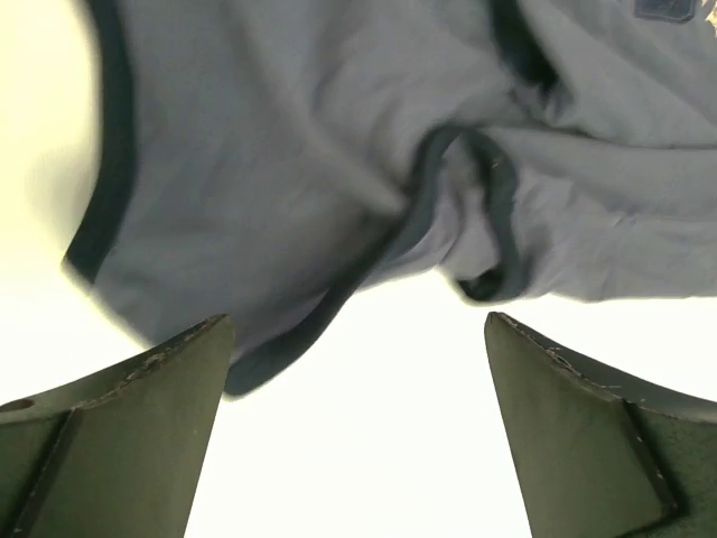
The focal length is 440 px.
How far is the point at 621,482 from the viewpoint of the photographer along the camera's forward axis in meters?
0.073

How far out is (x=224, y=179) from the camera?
211 millimetres

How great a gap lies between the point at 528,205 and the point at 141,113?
21.1cm

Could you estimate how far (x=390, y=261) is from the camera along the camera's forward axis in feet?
0.738

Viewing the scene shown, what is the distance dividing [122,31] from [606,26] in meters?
0.251

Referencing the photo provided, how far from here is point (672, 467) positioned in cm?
6.1

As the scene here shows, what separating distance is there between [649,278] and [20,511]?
361 mm

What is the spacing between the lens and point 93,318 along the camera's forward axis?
0.696ft

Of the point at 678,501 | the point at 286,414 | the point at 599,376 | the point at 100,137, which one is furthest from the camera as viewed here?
the point at 286,414

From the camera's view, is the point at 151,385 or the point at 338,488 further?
the point at 338,488

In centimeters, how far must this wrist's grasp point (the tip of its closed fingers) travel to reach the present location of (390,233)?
8.5

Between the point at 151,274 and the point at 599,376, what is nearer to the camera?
the point at 599,376

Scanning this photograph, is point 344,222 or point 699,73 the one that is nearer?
point 344,222

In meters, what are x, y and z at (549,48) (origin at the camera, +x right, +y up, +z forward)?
(0.096, 0.110, 0.221)

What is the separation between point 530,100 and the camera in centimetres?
24.2

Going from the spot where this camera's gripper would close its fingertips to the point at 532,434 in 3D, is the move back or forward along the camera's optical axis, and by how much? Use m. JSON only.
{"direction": "back", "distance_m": 0.039}

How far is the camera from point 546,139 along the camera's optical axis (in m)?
0.254

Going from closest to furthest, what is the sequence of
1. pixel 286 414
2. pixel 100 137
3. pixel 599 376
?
pixel 599 376
pixel 100 137
pixel 286 414

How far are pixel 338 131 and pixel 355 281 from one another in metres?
0.075

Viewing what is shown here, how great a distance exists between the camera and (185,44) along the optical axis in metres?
0.195

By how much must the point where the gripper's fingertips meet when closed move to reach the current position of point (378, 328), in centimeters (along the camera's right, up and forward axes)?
(1.3, -1.9, 10.8)

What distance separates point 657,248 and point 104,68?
1.154ft

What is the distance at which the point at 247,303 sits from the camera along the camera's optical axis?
0.735 feet

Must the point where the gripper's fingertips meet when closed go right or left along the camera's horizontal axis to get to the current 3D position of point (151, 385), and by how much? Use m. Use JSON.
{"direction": "left", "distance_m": 0.043}

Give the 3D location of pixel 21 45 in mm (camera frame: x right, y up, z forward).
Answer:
(-140, 91, 182)

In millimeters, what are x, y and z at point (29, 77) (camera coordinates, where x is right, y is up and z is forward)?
(-140, 80, 186)

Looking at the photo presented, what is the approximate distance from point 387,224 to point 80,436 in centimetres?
17.4
